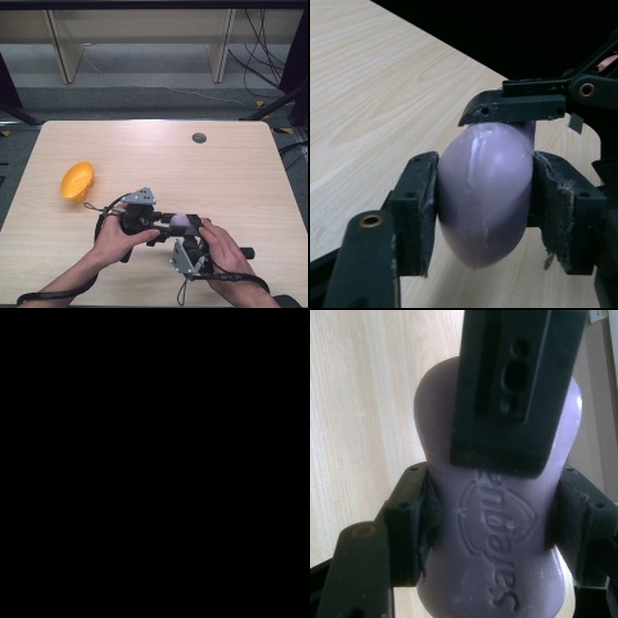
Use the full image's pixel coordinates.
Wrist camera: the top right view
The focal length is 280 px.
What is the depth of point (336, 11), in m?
0.396
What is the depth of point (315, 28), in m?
0.347
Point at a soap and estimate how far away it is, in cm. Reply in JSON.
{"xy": [485, 193], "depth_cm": 8.0}
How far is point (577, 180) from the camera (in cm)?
7.9
